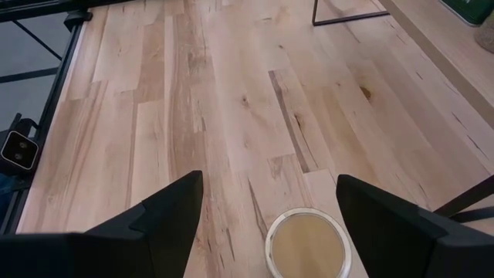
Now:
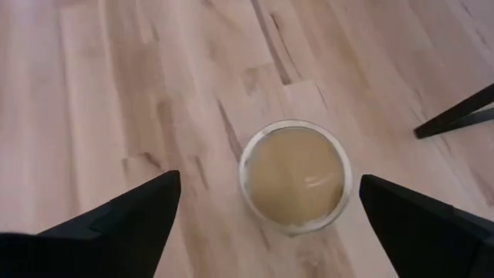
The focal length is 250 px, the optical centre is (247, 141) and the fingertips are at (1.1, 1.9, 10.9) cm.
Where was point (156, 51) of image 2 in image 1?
[202, 139]
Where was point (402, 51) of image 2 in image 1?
[405, 150]
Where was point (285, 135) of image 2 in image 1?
[302, 220]
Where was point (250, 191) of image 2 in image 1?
[273, 262]
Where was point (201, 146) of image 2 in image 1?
[232, 219]
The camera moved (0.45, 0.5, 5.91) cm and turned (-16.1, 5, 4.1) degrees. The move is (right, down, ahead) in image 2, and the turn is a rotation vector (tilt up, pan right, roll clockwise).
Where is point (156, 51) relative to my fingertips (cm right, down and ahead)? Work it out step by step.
Match in image 1: (202, 139)
Lens distortion: small
Without the rotation = (202, 139) rotated by (16.1, -5, -4.1) degrees = (174, 70)
Parallax in y = 70 − 51 = 19 px
Pixels from centre = 70 − 141 = -71 px
Depth = (focal length × move down − pixels from centre × move ahead) ÷ parallax = (250 × 0.5 − (-71) × 5.91) ÷ 19 = (125 − (-419.61)) ÷ 19 = 544.61 ÷ 19 = 28.7 cm
Right of the camera ≈ -10.6 cm
Down from the camera ≈ -10.4 cm
Offset = (right, down, depth) − fingertips = (-10.6, -10.4, 28.7) − (1.1, 1.9, 10.9) = (-11.7, -12.3, 17.8) cm
Would closing now pinch that exact spot? no
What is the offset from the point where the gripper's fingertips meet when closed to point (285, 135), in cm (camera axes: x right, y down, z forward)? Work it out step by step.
Match in image 1: (302, 220)
Lens distortion: small
Without the rotation = (302, 220) rotated by (16.1, -5, -4.1) degrees = (280, 144)
Parallax in y = 144 − 135 = 9 px, too small to triangulate
Estimated depth ≈ 13.2 cm
Right of the camera = (x − centre x) × depth ÷ focal length = (285 − 247) × 13.2 ÷ 250 = 2.0 cm
Down from the camera = (y − centre y) × depth ÷ focal length = (135 − 141) × 13.2 ÷ 250 = -0.3 cm
Offset = (right, down, depth) − fingertips = (2.0, -0.3, 13.2) − (1.1, 1.9, 10.9) = (0.9, -2.2, 2.3) cm
Would closing now pinch that exact spot? no
